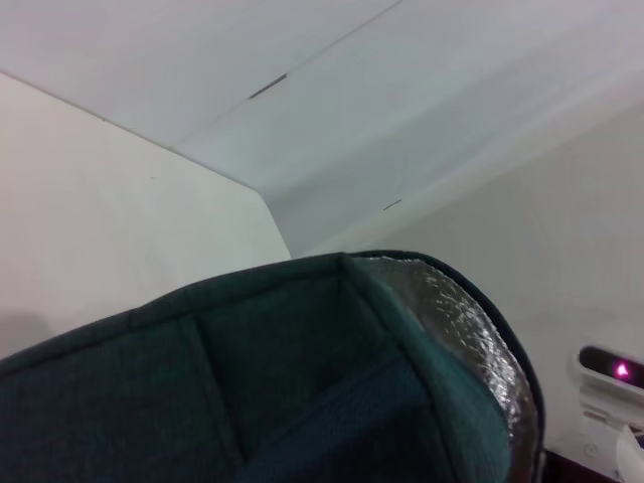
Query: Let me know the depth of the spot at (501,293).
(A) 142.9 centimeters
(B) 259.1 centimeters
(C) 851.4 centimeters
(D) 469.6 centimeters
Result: (A)
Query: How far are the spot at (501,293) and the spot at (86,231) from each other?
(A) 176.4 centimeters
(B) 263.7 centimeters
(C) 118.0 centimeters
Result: (C)
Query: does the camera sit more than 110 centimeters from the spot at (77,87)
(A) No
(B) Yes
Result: (A)
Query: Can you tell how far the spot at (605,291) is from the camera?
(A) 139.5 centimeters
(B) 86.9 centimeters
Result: (A)
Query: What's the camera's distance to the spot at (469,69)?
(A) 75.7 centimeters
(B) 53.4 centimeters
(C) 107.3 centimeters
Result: (A)
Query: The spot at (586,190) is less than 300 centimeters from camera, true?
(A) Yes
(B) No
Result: (A)
